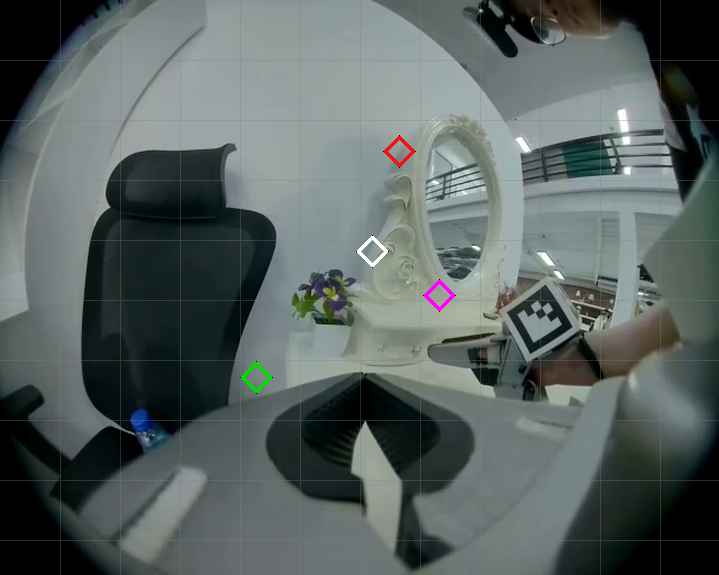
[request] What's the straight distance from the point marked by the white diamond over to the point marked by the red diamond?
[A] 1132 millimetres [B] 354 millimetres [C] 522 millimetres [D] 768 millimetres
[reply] B
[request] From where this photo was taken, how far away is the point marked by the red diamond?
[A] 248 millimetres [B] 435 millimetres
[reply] B
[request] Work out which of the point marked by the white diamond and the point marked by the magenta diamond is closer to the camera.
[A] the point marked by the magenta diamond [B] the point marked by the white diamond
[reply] B
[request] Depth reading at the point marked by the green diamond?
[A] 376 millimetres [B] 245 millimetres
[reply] A
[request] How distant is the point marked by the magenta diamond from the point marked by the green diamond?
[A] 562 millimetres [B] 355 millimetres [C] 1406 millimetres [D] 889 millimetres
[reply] A
